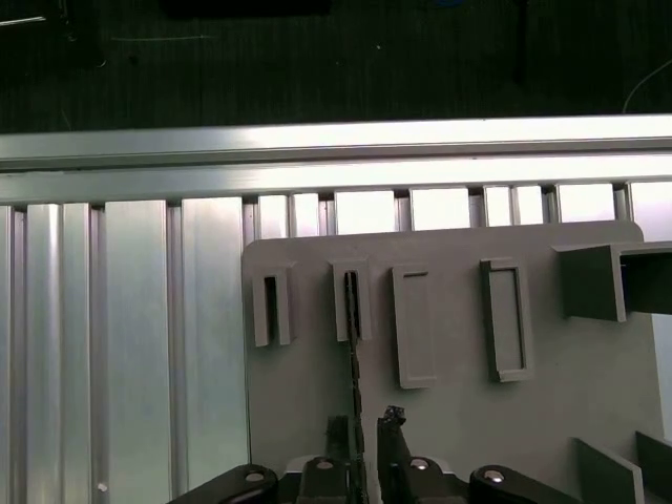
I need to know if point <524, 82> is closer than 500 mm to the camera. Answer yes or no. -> No.
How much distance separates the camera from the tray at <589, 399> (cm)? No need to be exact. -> 21 cm.
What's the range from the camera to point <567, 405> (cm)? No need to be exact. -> 21 cm.
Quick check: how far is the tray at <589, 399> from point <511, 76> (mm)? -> 1072 mm.
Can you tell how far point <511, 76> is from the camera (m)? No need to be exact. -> 1.07 m.
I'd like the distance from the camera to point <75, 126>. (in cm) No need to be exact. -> 102 cm.
